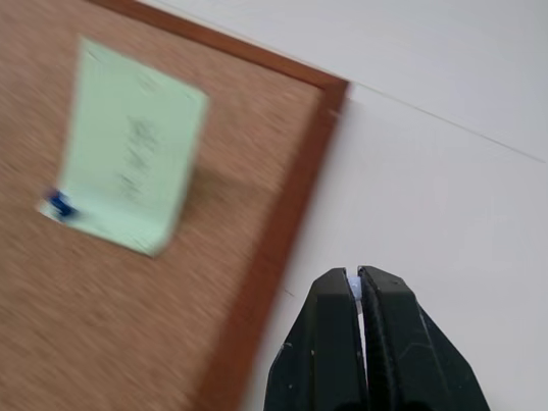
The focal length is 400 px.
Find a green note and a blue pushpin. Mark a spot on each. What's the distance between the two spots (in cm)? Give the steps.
Green note: pixel (137, 117), depth ≈ 15.5 cm
Blue pushpin: pixel (57, 199), depth ≈ 16.3 cm
Difference across the image ≈ 4.8 cm
Depth difference = 16.3 − 15.5 = 0.8 cm
Straight-line distance = √(difference across the image² + depth difference²) = √(4.8² + 0.8²) = 4.9 cm
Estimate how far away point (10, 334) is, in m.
0.14
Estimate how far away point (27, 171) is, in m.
0.17
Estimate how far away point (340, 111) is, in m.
0.25
